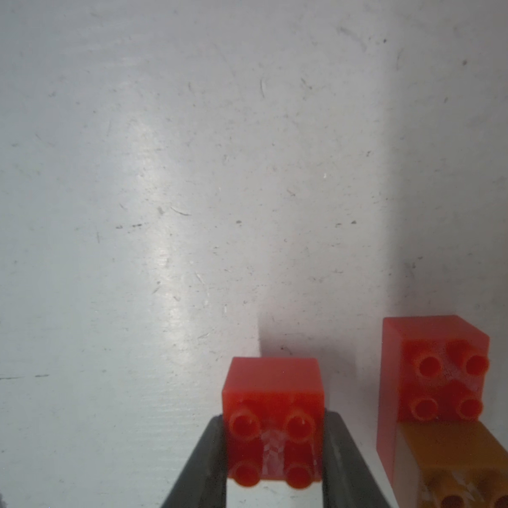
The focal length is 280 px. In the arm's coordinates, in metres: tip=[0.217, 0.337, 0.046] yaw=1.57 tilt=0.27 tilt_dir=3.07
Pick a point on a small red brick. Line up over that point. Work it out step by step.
Small red brick: at (273, 396)
Where the gripper would land: (263, 426)
Gap right in the picture: about 0.002 m
Gap up in the picture: about 0.016 m
Picture right, in the arm's axes = (cos(yaw), sin(yaw)) = (cos(1.57), sin(1.57)) = (0.001, 1.000)
Picture up, in the arm's axes = (-sin(yaw), cos(yaw)) = (-1.000, 0.001)
Move = gap right * picture right + gap up * picture up = 0.002 * (0.001, 1.000) + 0.016 * (-1.000, 0.001) = (-0.016, 0.002) m
Goal = tip + move = (0.217, 0.337) + (-0.016, 0.002) = (0.201, 0.339) m
Distance to move = sqrt((-0.016)^2 + 0.002^2) = 0.016 m
Lined up to begin with (within 0.02 m)? 0.016 < 0.02, so yes
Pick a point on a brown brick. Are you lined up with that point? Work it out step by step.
Brown brick: at (459, 456)
Where the gripper would land: (263, 426)
Gap right in the picture: about 0.062 m
Gap up in the picture: about -0.005 m
Picture right, in the arm's axes = (cos(yaw), sin(yaw)) = (cos(1.57), sin(1.57)) = (0.001, 1.000)
Picture up, in the arm's axes = (-sin(yaw), cos(yaw)) = (-1.000, 0.001)
Move = gap right * picture right + gap up * picture up = 0.062 * (0.001, 1.000) + (-0.005) * (-1.000, 0.001) = (0.005, 0.062) m
Goal = tip + move = (0.217, 0.337) + (0.005, 0.062) = (0.222, 0.399) m
Distance to move = sqrt(0.005^2 + 0.062^2) = 0.062 m
Lined up (within 0.02 m)? 0.062 >= 0.02, so no
